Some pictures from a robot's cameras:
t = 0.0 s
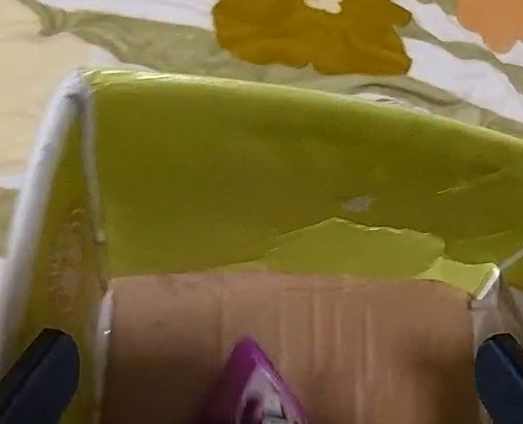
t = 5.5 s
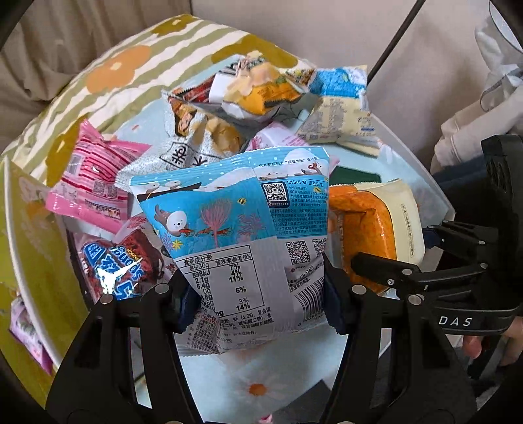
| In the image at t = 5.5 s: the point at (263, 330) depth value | 8 centimetres |
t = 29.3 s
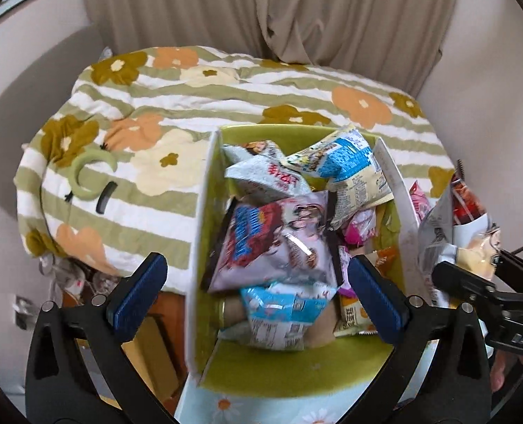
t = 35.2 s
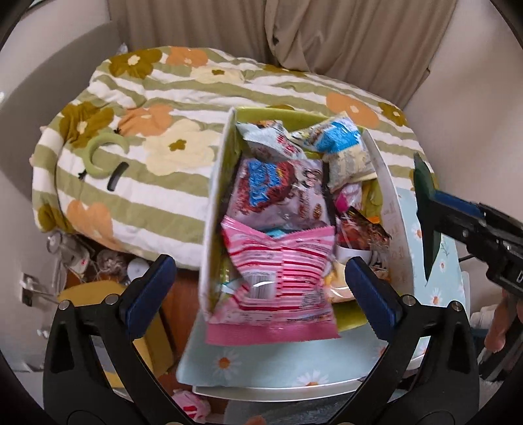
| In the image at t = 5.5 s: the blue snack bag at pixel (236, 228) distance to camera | 8 centimetres |
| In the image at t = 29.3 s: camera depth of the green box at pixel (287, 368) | 19 centimetres |
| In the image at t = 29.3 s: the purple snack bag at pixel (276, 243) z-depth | 18 centimetres |
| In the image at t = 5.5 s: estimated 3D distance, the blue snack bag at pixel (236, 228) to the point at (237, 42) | 77 centimetres |
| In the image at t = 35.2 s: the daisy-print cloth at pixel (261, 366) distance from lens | 23 centimetres |
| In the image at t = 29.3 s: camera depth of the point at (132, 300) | 7 centimetres |
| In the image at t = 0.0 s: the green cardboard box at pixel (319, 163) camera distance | 18 centimetres |
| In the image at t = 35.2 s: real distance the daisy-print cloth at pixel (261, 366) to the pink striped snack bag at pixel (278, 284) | 20 centimetres |
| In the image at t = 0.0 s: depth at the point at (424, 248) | 25 centimetres |
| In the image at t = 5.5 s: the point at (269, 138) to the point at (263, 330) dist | 16 centimetres |
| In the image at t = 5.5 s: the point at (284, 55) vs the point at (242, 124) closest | the point at (242, 124) |
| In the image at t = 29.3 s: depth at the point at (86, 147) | 51 centimetres |
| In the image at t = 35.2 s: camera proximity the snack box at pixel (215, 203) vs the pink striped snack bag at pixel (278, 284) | the pink striped snack bag |
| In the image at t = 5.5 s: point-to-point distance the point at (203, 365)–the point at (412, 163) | 32 centimetres |
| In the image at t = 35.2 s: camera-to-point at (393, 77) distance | 104 centimetres |
